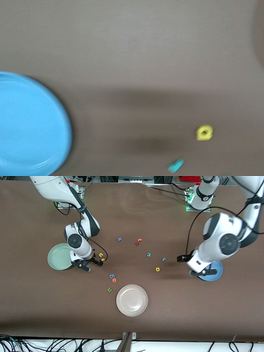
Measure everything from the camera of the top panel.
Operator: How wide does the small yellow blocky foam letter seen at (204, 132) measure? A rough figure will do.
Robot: It's about 0.03 meters across.
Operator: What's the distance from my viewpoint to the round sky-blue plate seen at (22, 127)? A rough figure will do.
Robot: Depth: 0.35 meters.
